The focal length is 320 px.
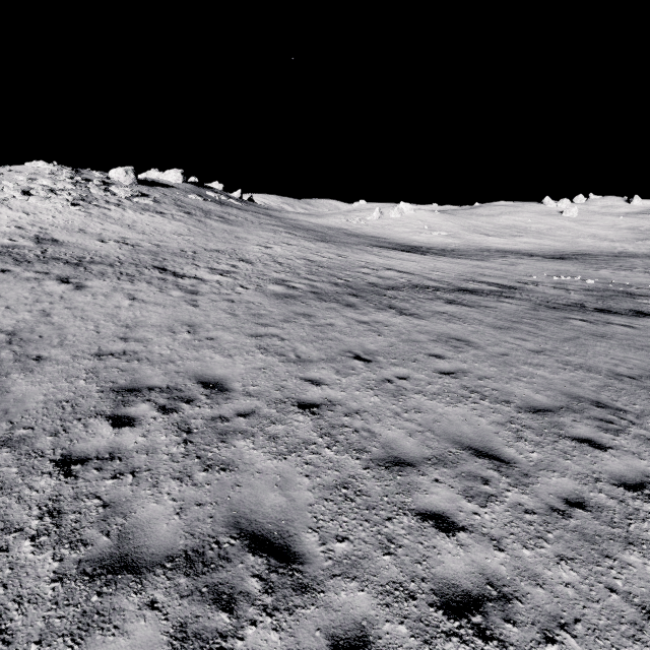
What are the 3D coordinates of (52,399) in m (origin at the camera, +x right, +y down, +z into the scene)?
(-5.57, 1.53, 6.64)

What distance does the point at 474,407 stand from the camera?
24.2 ft

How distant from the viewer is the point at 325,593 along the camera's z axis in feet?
12.0

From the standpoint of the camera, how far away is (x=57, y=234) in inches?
882

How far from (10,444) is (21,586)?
2.86 m

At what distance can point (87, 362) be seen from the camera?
8172mm

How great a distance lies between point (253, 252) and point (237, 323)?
46.8 feet

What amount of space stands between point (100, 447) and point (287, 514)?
3.47m

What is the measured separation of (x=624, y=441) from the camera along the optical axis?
6.57 m

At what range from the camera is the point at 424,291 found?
57.3 feet

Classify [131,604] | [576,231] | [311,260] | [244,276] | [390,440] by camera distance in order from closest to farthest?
[131,604]
[390,440]
[244,276]
[311,260]
[576,231]

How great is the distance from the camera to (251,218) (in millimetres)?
43281

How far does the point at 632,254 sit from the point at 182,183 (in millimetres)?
75208

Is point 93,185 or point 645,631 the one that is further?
point 93,185

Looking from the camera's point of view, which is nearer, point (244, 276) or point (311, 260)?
point (244, 276)

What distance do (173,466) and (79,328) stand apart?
7.40 metres

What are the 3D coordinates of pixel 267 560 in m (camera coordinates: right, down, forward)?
(-0.70, 2.86, 3.96)

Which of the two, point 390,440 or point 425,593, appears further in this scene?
point 390,440

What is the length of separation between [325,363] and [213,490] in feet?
15.3

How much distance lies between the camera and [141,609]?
134 inches

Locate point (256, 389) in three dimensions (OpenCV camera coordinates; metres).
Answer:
(-1.58, 1.49, 7.51)

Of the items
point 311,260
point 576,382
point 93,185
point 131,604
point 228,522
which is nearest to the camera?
point 131,604

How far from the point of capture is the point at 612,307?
17109 millimetres
